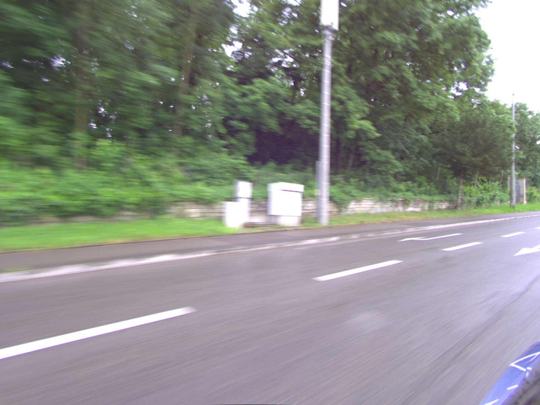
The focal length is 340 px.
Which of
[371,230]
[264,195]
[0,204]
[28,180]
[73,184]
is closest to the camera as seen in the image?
[0,204]

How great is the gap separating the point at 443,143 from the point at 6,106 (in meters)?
30.9

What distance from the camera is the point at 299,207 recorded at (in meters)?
15.9

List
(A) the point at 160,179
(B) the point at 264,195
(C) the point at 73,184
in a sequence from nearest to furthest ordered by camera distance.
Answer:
(C) the point at 73,184, (A) the point at 160,179, (B) the point at 264,195

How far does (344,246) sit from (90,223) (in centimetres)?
821

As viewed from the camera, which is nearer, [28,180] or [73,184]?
[28,180]

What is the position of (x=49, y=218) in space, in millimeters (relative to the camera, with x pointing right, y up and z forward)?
(-6807, -472, 10000)

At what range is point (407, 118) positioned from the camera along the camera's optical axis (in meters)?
25.7

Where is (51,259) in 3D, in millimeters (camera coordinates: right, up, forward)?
(-4735, -1191, 7039)

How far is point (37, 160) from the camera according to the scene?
11.4 metres

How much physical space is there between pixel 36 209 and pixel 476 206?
35814 mm

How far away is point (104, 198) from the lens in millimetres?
10589

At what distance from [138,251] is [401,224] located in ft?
43.0

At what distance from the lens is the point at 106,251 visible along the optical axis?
26.6ft

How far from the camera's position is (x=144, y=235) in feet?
32.9

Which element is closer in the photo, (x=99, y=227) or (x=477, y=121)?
(x=99, y=227)

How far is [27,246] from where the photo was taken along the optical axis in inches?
314

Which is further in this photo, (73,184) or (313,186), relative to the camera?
(313,186)

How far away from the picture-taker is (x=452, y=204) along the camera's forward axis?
29.8 meters

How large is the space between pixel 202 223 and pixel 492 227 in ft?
48.3

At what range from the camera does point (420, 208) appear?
85.2 ft

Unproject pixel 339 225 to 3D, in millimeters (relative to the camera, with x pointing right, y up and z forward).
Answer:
(3299, -1047, 16213)

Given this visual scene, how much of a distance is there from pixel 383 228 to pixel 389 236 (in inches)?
67.7
